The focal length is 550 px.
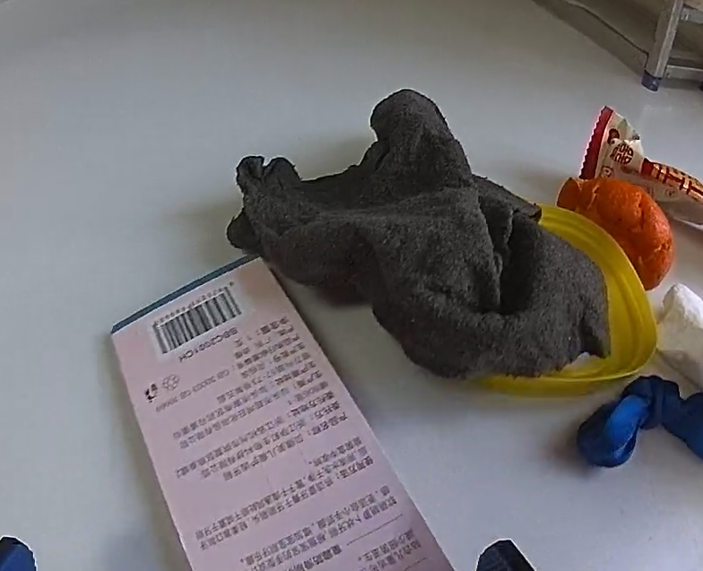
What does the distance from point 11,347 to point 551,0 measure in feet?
1.437

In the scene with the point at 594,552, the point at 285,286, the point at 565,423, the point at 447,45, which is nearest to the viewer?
the point at 594,552

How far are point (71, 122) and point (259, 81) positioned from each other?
10.2 cm

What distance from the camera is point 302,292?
18.2 centimetres

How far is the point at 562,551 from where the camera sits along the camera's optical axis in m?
0.128

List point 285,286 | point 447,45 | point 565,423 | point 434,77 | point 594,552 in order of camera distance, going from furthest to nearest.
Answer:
point 447,45
point 434,77
point 285,286
point 565,423
point 594,552

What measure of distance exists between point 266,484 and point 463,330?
60mm

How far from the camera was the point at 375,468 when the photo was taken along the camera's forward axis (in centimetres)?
12.7

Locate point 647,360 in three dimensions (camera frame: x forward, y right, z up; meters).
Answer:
(0.148, 0.090, -0.018)

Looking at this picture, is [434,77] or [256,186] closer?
[256,186]

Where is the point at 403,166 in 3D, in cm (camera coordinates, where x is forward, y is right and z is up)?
(17.7, 1.7, 3.9)

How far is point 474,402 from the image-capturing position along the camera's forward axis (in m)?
0.157

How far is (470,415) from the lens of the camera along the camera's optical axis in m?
0.154

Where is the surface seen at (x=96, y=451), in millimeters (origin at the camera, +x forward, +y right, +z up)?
(140, -73, -46)

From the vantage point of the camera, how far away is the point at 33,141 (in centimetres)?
25.0

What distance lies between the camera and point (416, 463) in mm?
143

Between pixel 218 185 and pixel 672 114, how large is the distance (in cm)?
28.0

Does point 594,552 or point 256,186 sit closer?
point 594,552

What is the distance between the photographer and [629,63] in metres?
0.329

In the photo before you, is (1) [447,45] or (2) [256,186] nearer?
(2) [256,186]

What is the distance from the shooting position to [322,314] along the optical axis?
0.175 metres

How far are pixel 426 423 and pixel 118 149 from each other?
0.614 ft

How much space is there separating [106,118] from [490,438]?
23.8 centimetres
